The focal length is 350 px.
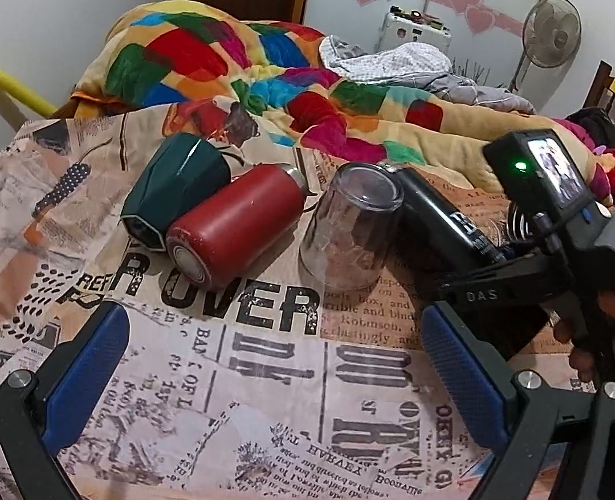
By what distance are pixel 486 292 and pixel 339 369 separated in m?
0.113

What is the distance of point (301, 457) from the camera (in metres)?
0.195

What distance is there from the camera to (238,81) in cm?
67.7

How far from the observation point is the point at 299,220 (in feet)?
1.086

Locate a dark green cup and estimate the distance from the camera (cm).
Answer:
[175,191], 25.1 cm

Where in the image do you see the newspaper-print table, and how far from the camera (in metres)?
[275,385], 0.225 metres

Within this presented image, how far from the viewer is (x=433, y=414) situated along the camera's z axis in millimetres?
226

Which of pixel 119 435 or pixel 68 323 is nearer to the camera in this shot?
pixel 119 435

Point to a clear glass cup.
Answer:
[349,231]

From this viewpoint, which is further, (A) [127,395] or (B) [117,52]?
(B) [117,52]

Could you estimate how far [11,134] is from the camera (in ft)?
3.113

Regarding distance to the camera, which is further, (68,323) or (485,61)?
(485,61)

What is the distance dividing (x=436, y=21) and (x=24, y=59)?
2.030 m

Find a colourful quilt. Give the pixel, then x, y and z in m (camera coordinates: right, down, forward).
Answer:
[275, 66], at (-0.078, -0.473, 0.817)

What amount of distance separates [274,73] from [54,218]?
64.2cm

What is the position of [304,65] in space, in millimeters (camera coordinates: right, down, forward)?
(0, -519, 895)

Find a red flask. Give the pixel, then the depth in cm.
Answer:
(235,226), 24.9 cm

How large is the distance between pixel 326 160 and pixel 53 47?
141.9cm

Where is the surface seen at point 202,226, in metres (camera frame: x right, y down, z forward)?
(-0.072, -0.016, 0.233)

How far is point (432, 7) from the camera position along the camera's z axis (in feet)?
5.360

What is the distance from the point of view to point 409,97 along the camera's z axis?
0.741m

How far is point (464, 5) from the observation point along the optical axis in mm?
1592
